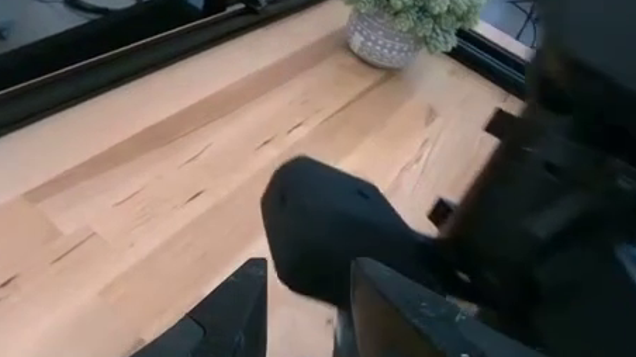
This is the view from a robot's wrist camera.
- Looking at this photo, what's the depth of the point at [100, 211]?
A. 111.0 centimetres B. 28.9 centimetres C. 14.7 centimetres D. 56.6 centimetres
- B
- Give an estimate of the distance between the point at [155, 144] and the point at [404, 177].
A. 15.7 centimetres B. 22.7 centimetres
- B
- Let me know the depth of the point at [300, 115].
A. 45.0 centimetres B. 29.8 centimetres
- A
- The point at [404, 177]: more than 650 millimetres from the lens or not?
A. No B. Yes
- A
